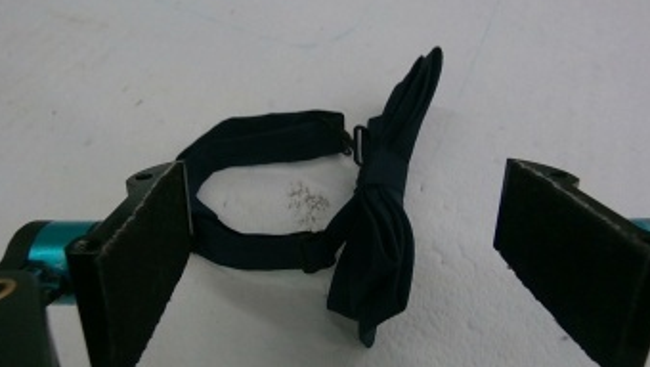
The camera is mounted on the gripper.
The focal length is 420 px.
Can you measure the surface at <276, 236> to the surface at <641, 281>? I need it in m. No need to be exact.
My estimate is 0.10 metres.

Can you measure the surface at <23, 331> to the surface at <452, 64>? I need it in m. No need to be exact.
My estimate is 0.23 metres.

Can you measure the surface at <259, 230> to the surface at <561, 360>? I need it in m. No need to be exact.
My estimate is 0.12 metres.

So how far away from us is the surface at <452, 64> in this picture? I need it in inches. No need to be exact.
9 inches from the camera.

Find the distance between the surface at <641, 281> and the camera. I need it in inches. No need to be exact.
Maybe 3 inches.

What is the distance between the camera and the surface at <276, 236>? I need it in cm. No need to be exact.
About 15 centimetres.

